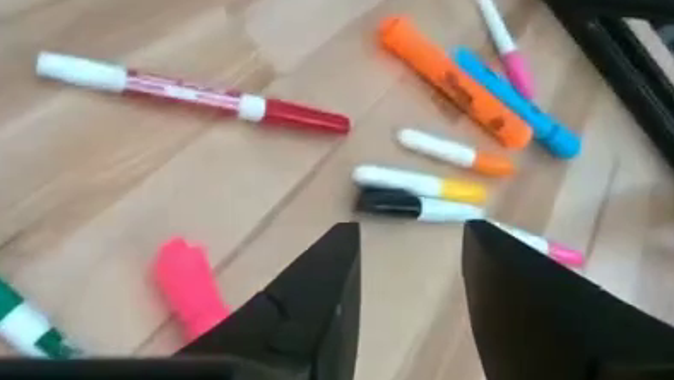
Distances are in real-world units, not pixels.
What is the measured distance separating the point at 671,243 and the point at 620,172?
7.5 cm

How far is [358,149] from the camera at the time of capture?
0.286 meters

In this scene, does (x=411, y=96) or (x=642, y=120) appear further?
(x=642, y=120)

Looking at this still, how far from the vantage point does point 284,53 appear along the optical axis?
28.0 cm

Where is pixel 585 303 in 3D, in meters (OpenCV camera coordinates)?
(0.032, 0.015, 0.070)

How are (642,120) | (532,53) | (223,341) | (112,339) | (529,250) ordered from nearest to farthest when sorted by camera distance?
(223,341), (529,250), (112,339), (532,53), (642,120)

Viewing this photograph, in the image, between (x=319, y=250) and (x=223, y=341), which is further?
(x=319, y=250)

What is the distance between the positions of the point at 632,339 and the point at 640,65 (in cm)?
51.8

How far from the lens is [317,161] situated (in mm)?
268

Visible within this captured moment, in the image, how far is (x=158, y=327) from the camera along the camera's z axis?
202 mm

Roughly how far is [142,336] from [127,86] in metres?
0.094

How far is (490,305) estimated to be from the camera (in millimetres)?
90

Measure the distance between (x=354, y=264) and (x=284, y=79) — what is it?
0.653ft

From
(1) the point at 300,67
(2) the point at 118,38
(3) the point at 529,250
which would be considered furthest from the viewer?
(1) the point at 300,67

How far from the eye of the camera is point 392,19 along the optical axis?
1.072 ft

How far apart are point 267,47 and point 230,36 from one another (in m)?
0.020

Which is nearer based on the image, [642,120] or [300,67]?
[300,67]

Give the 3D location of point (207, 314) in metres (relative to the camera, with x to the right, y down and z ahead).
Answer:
(-0.045, 0.043, 0.199)

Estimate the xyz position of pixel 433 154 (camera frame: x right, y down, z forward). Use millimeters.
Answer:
(55, -20, 310)

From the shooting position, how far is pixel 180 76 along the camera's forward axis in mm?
242

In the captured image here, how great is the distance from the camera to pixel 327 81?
29.0cm

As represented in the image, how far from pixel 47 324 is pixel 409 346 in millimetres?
152

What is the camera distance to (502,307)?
0.084 metres
